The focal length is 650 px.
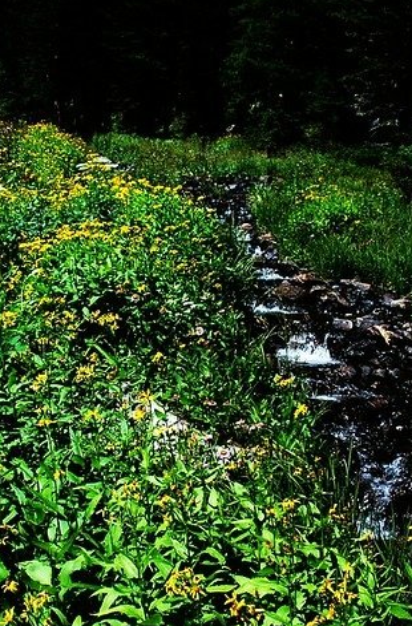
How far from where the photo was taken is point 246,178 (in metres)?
13.4

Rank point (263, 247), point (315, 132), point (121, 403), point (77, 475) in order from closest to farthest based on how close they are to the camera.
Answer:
point (77, 475) < point (121, 403) < point (263, 247) < point (315, 132)

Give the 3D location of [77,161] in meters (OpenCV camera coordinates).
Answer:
(-2.25, -2.65, 11.41)

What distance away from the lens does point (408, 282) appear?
292 inches

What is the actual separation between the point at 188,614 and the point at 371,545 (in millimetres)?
1425

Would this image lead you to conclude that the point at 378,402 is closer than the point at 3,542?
No

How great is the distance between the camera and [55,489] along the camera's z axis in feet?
8.14

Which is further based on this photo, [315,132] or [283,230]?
[315,132]

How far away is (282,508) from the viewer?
8.77ft

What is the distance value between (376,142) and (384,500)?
10.9 metres

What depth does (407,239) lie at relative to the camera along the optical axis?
333 inches

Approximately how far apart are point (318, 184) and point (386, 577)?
991cm

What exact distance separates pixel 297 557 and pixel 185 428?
172cm

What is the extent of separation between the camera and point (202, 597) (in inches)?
85.9

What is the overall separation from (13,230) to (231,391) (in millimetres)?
2428

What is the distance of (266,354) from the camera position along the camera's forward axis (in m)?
5.53

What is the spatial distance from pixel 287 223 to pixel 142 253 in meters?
4.72

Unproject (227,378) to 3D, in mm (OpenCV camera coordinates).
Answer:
(154, 465, 4596)

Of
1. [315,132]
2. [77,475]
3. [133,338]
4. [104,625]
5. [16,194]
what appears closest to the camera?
[104,625]

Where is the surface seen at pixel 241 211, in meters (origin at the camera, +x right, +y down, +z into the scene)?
(0.56, -1.63, 10.66)

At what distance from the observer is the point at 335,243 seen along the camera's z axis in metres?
8.51

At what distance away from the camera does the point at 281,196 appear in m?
11.0
